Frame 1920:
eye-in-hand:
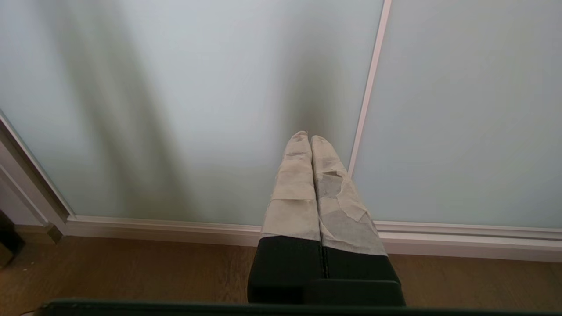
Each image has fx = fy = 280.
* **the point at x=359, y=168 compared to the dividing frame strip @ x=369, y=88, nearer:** the dividing frame strip @ x=369, y=88
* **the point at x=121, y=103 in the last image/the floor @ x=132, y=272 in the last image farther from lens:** the floor @ x=132, y=272 in the last image
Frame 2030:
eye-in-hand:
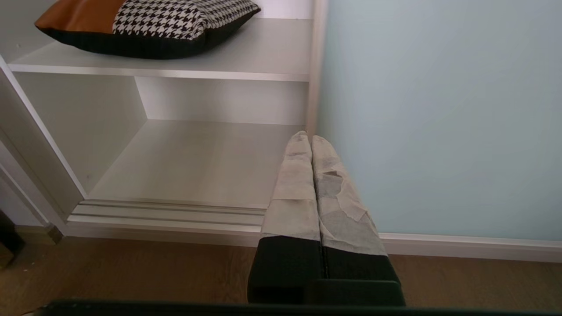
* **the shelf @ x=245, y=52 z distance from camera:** 67.4 cm
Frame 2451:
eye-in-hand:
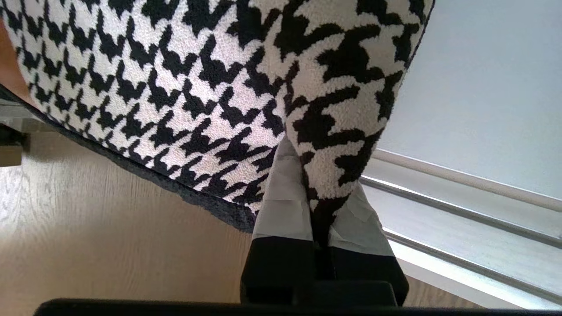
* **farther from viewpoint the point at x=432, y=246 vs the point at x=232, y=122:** the point at x=432, y=246
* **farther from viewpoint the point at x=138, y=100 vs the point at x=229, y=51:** the point at x=138, y=100
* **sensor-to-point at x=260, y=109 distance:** 15.3 cm
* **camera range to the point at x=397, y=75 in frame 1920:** 50.3 cm
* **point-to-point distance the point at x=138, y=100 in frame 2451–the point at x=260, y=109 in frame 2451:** 9.0 cm
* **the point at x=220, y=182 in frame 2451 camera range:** 18.2 cm
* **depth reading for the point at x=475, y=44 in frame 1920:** 45.8 cm
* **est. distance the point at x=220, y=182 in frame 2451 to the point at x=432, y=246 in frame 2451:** 23.1 cm
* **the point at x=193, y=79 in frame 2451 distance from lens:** 16.1 cm
